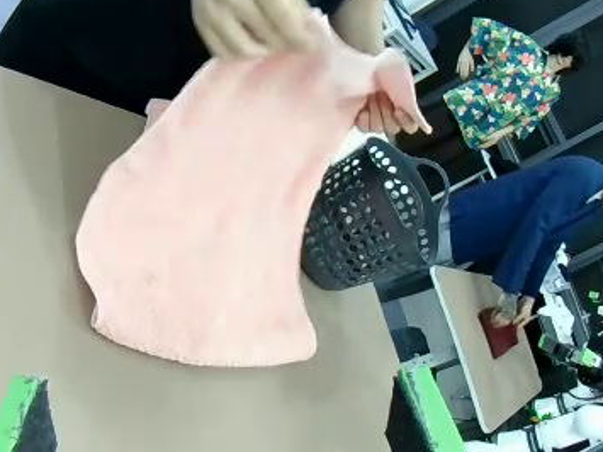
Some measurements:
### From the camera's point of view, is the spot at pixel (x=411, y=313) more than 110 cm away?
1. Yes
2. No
1

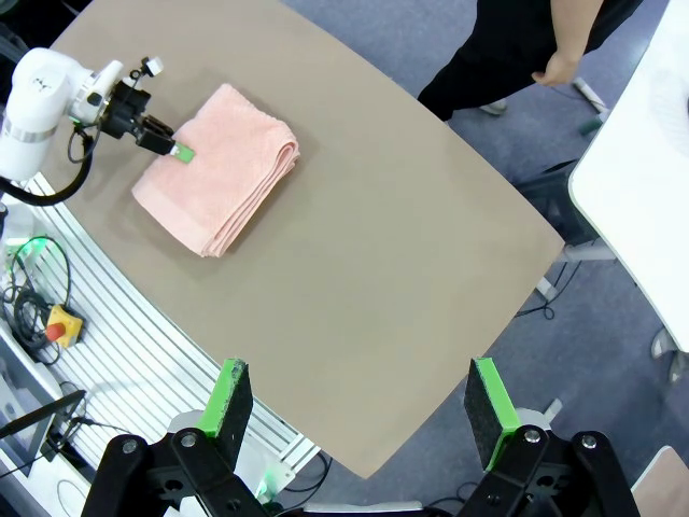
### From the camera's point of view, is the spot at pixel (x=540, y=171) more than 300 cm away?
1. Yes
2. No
2

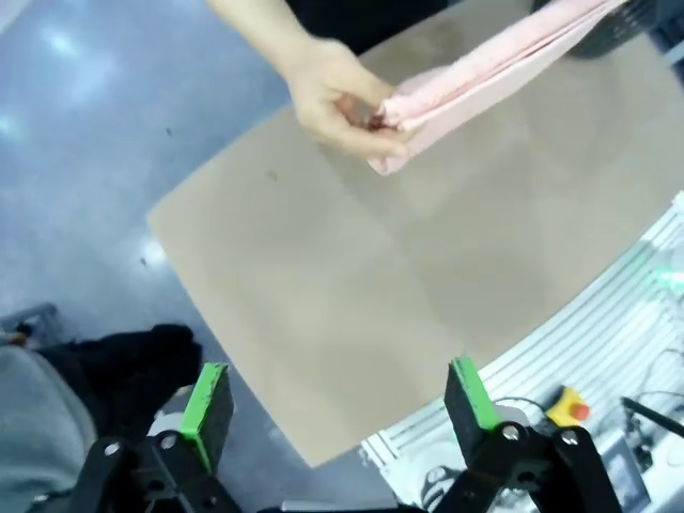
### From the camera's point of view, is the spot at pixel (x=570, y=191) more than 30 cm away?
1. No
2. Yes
2

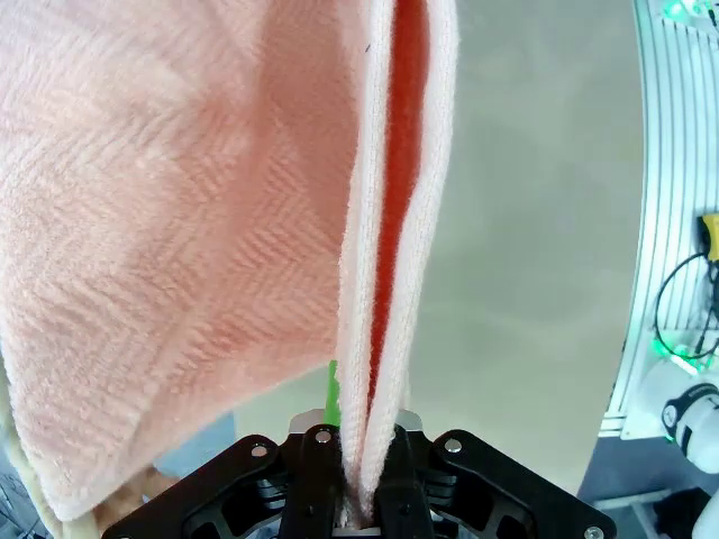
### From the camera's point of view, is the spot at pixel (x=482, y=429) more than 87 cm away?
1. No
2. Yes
1

